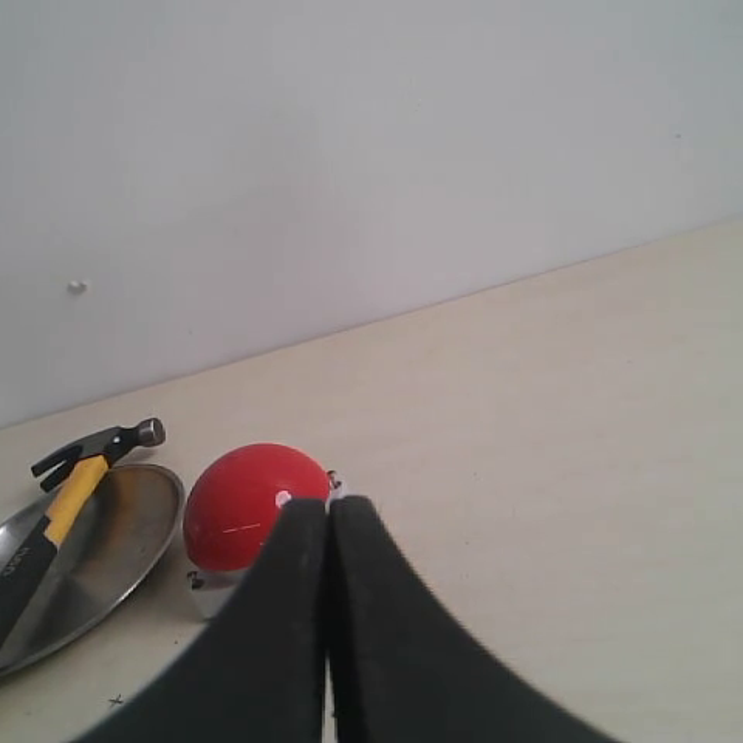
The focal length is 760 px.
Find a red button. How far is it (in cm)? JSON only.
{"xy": [242, 503], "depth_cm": 42.7}
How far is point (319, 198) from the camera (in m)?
0.666
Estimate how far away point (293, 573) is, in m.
0.092
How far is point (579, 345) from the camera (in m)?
0.552
